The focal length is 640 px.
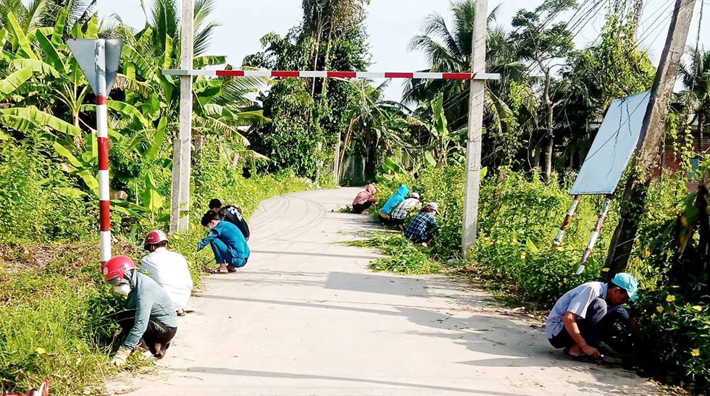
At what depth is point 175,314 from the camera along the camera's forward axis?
233 inches

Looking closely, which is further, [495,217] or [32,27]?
[32,27]

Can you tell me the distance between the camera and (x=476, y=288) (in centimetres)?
951

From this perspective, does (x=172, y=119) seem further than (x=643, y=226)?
Yes

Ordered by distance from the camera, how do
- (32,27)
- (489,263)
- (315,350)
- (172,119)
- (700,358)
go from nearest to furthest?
(700,358)
(315,350)
(489,263)
(172,119)
(32,27)

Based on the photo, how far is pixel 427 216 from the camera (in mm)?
13531

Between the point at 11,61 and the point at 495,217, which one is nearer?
the point at 495,217

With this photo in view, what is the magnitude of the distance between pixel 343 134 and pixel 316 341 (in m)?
34.1

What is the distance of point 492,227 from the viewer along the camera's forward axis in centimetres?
1097

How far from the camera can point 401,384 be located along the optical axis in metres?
5.31

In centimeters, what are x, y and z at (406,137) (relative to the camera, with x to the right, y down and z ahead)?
(313, -368, 3872)

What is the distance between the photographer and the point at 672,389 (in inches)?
211

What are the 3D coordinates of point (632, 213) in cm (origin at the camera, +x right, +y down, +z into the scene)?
(306, 18, 705)

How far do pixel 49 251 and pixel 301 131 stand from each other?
24.5 meters

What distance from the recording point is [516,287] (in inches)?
358

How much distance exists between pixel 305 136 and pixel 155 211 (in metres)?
22.1

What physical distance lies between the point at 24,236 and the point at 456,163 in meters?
9.34

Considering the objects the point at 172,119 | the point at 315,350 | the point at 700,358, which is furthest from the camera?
the point at 172,119

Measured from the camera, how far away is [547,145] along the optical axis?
32562 millimetres

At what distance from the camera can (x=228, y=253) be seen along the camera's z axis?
397 inches

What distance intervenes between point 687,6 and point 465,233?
211 inches

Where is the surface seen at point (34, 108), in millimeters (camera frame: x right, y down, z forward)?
(-6819, -1911, 13617)

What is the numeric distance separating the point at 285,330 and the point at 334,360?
44.5 inches
